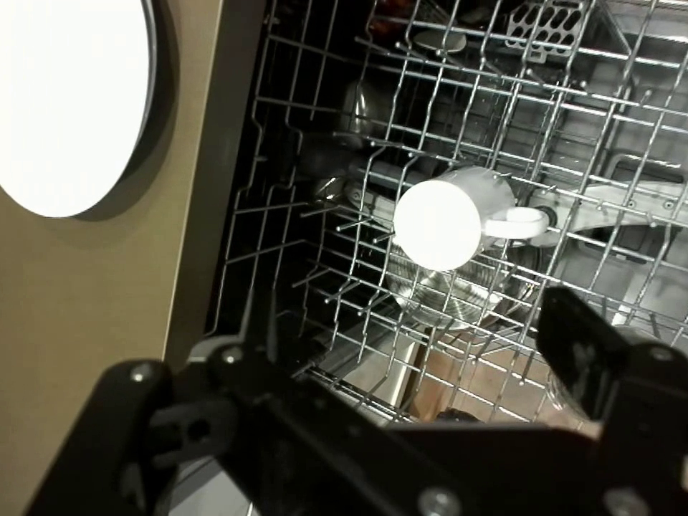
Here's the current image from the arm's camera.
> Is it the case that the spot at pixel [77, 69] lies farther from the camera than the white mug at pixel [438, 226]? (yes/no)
No.
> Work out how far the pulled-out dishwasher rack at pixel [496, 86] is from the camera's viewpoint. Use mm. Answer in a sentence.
The estimated depth of the pulled-out dishwasher rack at pixel [496, 86] from the camera is 563 mm.
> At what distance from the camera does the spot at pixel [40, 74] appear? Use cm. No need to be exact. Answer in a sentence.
In this image, the depth of the spot at pixel [40, 74] is roughly 36 cm.
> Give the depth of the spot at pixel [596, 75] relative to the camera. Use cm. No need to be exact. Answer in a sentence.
The distance between the lens and the spot at pixel [596, 75] is 55 cm.
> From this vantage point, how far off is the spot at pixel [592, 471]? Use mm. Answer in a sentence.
From the viewpoint of this photo, the spot at pixel [592, 471] is 77 mm away.
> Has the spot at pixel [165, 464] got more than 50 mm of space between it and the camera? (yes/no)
Yes.
